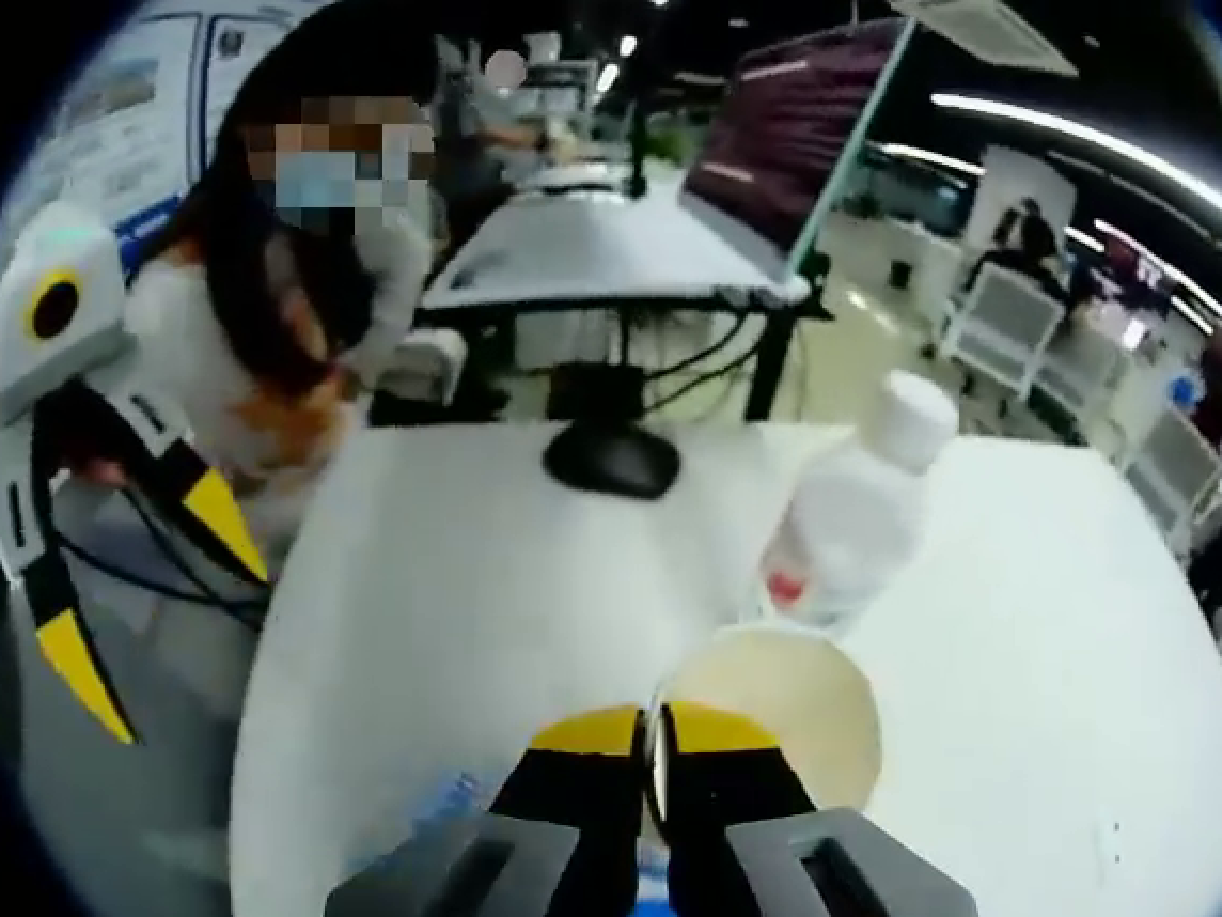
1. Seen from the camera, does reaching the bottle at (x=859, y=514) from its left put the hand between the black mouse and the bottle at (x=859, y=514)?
yes
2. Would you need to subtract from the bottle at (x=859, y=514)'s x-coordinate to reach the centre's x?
yes
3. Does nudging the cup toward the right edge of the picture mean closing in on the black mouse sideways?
no
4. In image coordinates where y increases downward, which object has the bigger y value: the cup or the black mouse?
the cup
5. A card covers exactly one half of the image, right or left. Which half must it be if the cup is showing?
left
